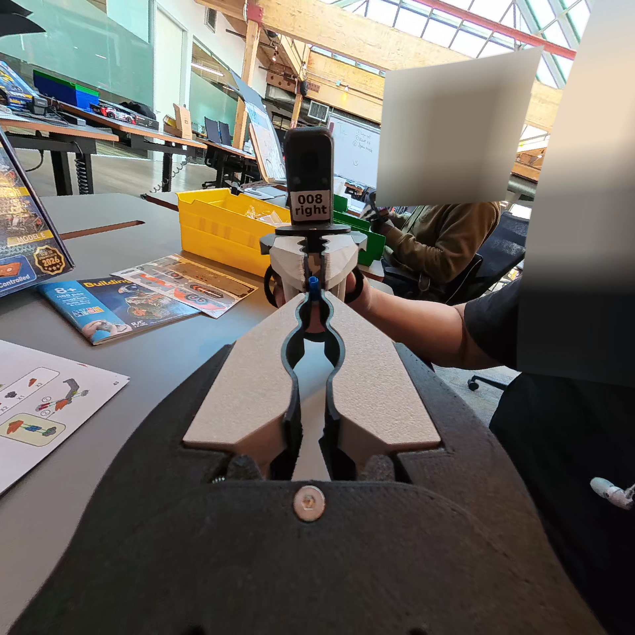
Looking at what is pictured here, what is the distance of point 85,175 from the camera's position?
171.5 cm

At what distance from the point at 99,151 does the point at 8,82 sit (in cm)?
347.4

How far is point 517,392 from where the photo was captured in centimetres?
29.8

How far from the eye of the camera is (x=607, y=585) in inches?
6.83

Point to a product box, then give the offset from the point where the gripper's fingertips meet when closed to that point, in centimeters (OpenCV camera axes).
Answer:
(24, 223), offset (-29.5, -8.0, 11.6)

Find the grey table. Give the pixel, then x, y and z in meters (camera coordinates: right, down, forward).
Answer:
(161, 346), at (-0.169, 0.031, 0.288)

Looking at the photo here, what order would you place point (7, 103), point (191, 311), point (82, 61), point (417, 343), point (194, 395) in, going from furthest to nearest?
point (82, 61) > point (7, 103) > point (417, 343) > point (191, 311) > point (194, 395)

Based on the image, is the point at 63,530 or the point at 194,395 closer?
the point at 194,395

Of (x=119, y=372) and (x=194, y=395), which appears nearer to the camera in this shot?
(x=194, y=395)

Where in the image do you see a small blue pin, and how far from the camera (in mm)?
[314,286], 142 mm

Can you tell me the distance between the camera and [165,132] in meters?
2.582

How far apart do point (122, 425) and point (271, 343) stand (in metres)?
0.190

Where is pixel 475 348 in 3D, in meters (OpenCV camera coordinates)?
(0.223, 0.044, 0.377)

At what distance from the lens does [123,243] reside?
464mm

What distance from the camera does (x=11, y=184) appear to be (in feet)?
0.854

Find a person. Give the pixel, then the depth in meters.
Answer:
(436, 246), 1.040 meters

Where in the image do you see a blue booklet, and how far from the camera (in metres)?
[114, 309], 0.310 metres

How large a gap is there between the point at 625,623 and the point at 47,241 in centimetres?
56.6

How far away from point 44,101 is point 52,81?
475mm

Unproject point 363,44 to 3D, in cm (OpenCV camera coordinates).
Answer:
(84.0, -497.0, 485.0)

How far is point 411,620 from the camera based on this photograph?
3.8cm

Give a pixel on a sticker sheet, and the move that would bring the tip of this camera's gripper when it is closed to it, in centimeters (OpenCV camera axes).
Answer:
[193,286], offset (-18.9, -3.4, 25.6)

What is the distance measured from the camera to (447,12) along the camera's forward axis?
171.41 inches
